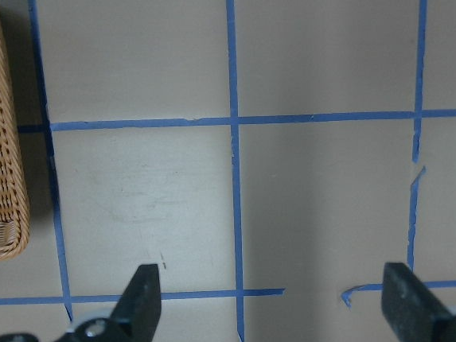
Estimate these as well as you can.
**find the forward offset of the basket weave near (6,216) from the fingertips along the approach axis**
About 0.294m along the axis.

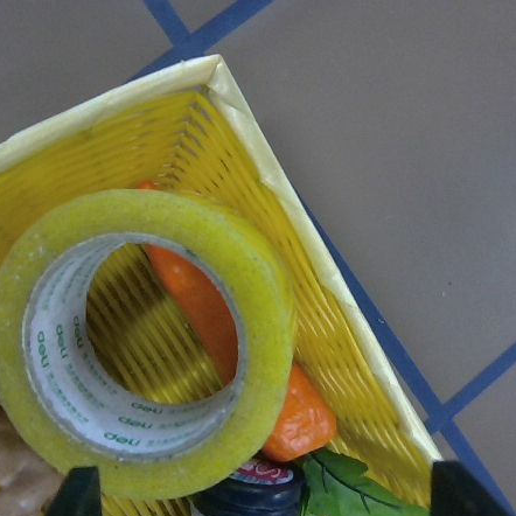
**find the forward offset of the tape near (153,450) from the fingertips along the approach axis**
About 0.032m along the axis.

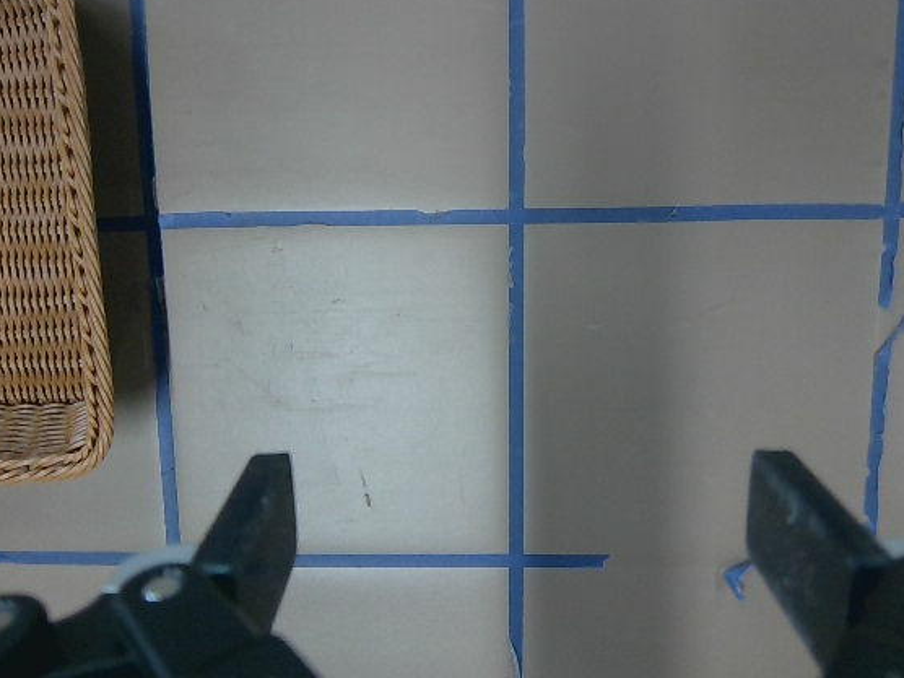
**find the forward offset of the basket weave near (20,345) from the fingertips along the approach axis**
About 0.316m along the axis.

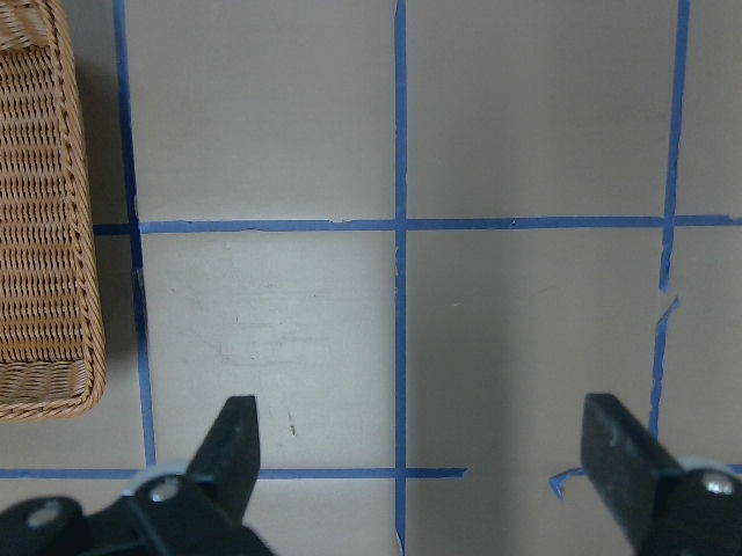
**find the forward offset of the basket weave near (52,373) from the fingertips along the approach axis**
About 0.287m along the axis.

